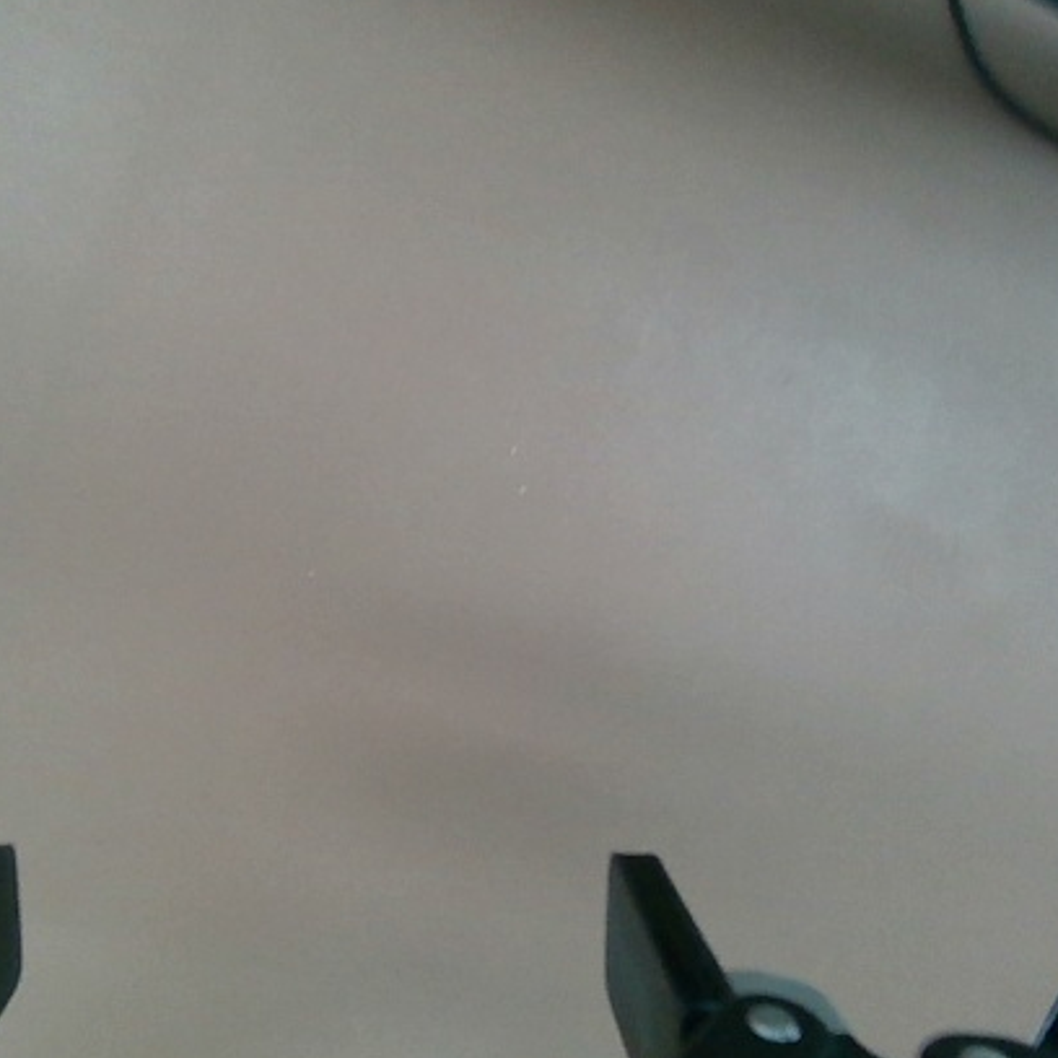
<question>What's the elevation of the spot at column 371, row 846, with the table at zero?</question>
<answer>~0.0 centimeters</answer>
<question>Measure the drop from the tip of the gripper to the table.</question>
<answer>~39.8 centimeters</answer>
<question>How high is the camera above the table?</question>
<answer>~54.7 centimeters</answer>
